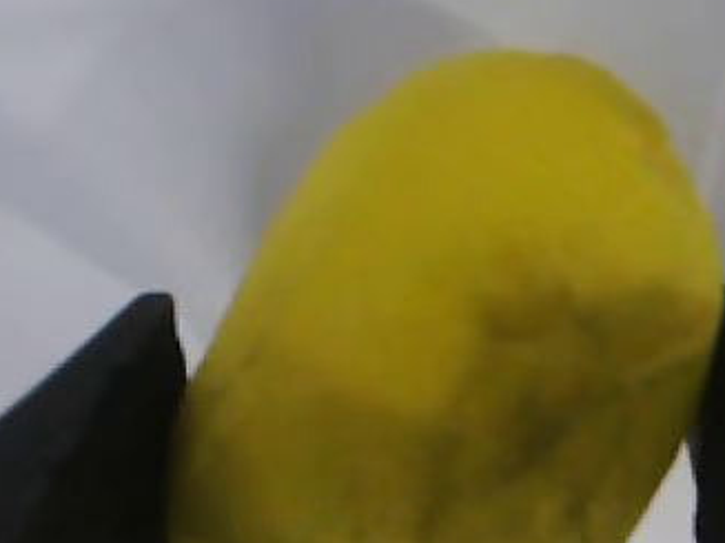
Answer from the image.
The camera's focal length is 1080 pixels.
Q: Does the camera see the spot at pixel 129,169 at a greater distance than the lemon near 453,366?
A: yes
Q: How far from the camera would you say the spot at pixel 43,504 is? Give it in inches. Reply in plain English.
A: The range from the camera to the spot at pixel 43,504 is 3.3 inches.
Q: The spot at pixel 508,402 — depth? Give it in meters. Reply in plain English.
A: The spot at pixel 508,402 lies at roughly 0.097 meters from the camera.
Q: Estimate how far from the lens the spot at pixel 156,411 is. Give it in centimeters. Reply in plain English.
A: The camera is separated from the spot at pixel 156,411 by 10.9 centimeters.
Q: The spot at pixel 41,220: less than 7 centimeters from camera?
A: no
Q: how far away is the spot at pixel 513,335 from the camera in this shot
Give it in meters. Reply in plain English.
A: The distance between the lens and the spot at pixel 513,335 is 0.097 meters.
